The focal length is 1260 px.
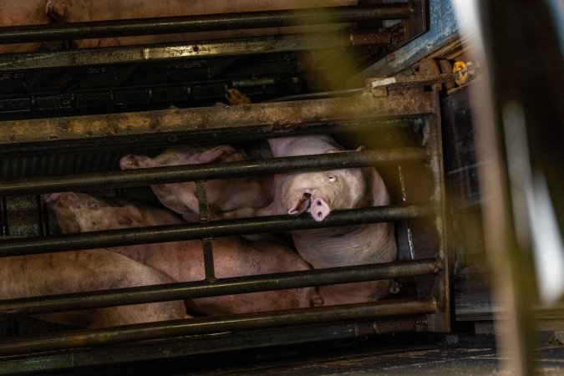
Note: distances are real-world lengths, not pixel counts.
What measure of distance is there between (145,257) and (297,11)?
146cm

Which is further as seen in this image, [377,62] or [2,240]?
[377,62]

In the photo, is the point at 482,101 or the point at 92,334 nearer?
the point at 482,101

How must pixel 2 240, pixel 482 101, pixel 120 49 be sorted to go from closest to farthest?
pixel 482 101 → pixel 2 240 → pixel 120 49

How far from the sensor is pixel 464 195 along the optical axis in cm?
456

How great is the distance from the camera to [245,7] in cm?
535

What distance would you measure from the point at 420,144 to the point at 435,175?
0.16 m

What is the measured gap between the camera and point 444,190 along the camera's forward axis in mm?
4605

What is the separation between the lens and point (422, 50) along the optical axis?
4.74 meters

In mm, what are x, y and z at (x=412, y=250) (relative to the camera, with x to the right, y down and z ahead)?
(540, 258, 5238)

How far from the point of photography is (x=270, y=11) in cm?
450

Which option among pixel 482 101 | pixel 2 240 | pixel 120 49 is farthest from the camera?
pixel 120 49

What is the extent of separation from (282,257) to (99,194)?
1.09 m

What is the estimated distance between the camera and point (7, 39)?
13.8 ft

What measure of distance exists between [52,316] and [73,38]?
60.5 inches

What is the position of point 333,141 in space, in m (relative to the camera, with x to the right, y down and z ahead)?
(0.21, -0.19, 5.24)

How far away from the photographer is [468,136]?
4.49 m

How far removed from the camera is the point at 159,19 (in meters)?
4.33

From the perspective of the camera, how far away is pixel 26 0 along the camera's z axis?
16.4 feet

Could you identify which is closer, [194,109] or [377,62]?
[194,109]

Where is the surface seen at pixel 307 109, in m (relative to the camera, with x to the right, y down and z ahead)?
(0.09, -0.27, 4.42)

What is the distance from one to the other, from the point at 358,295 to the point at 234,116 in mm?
1473

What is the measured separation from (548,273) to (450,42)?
3.28m
